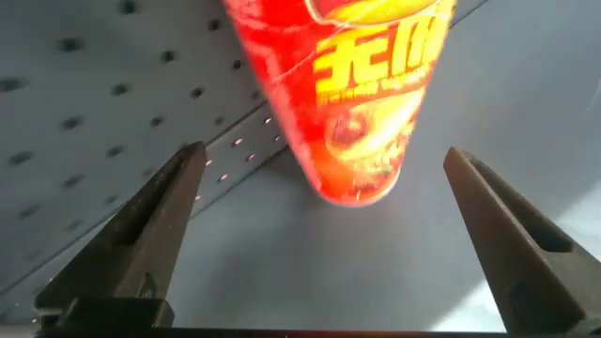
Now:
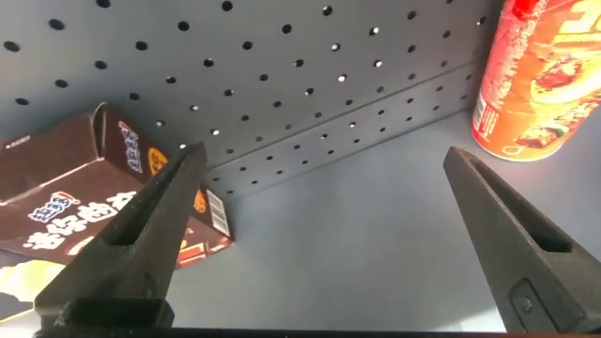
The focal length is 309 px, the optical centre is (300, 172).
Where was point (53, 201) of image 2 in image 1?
out of view
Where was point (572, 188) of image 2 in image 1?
[419, 223]
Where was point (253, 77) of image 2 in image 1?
out of view
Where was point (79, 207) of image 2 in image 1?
out of view
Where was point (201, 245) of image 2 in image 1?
out of view
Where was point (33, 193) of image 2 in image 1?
out of view
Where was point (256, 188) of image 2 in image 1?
hidden
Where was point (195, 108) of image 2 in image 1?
out of view
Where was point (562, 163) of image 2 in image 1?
[405, 195]
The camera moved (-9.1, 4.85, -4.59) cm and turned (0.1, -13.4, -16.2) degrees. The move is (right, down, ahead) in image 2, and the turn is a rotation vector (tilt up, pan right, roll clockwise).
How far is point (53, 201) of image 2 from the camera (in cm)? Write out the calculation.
Same point in image 1: out of view, so can't triangulate
Depth ≈ 15.7 cm
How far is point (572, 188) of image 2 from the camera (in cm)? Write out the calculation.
Same point in image 1: (419, 223)
Lens distortion: small
With the camera's turn undone = (419, 223) rotated by (-0.1, 13.4, 16.2) degrees = (488, 276)
Disparity in y = 276 - 188 = 88 px
Pixels from centre = 276 - 172 = 104 px
Depth = (focal length × move down - pixels from centre × move ahead) / disparity = (309 × 4.85 - 104 × (-4.59)) / 88 = (1498.65 - (-477.36)) / 88 = 1976.01 / 88 = 22.5 cm
